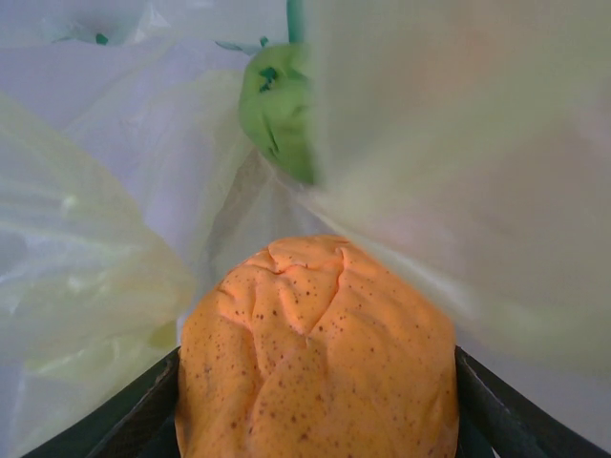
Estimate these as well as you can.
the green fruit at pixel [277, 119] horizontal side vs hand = left
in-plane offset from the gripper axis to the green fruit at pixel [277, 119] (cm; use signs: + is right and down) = (-2, -4)
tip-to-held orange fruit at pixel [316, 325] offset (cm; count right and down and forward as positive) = (+0, -2, -1)
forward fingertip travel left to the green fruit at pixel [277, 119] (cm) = 10
